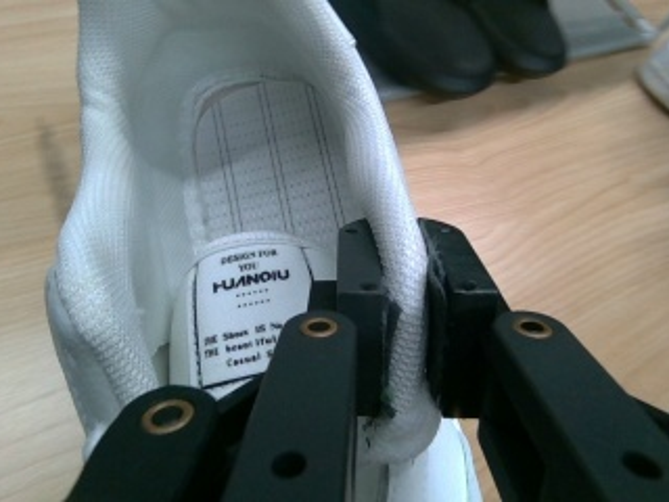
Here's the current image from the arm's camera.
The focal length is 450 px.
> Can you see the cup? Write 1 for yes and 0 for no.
0
> distance from camera to point (x=266, y=160)?
About 6.6 inches
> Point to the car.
Not in this picture
> Give a pixel on the printed label, and its distance along the optical axis in inches.
(x=243, y=298), 5.1 inches
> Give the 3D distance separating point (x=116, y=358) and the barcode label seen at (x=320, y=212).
Not in frame
